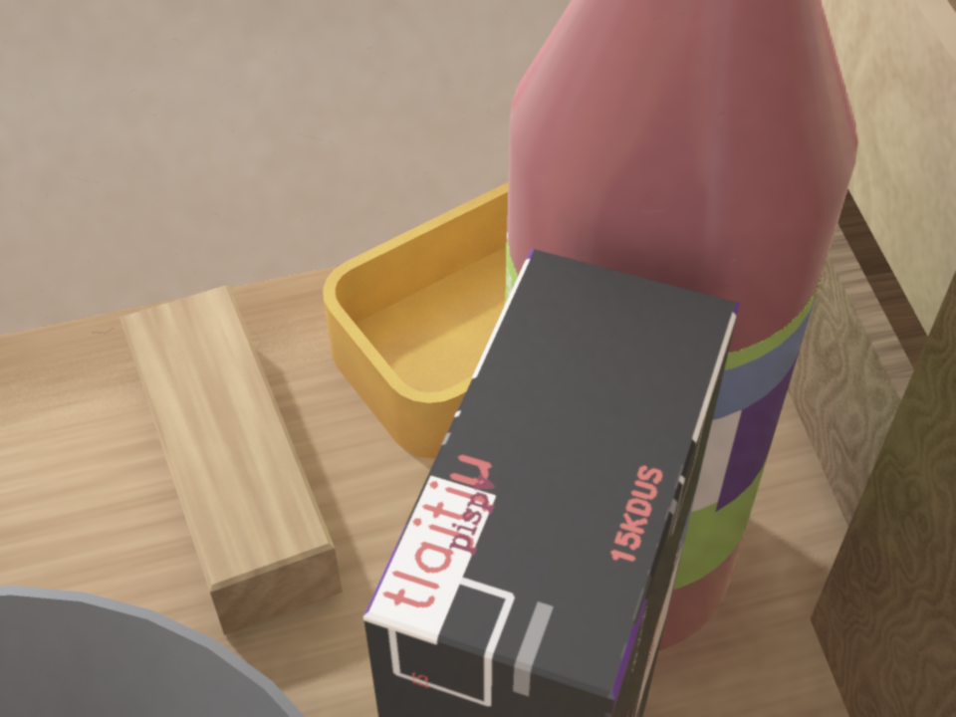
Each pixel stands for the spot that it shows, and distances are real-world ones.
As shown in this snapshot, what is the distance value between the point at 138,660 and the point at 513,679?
199 mm

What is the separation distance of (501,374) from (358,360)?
0.218 meters

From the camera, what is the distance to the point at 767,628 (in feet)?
1.386

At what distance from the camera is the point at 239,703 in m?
0.369

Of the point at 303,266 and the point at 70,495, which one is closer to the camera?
the point at 70,495

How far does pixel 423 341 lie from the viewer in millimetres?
491

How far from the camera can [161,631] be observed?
14.75 inches

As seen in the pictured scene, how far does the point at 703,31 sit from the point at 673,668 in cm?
22.8

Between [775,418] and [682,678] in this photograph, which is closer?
[775,418]

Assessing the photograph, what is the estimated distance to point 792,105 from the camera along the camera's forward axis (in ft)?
0.856

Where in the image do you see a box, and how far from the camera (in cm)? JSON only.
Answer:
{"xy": [555, 504], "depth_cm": 22.8}

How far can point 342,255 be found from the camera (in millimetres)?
760

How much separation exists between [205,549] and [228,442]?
3.9 cm

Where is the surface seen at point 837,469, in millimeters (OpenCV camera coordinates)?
(116, 36, 432)

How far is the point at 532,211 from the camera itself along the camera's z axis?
290mm

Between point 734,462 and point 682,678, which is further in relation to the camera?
point 682,678

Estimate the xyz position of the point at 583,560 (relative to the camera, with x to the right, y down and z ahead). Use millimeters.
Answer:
(17, 33, 221)

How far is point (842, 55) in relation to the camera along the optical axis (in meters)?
0.377
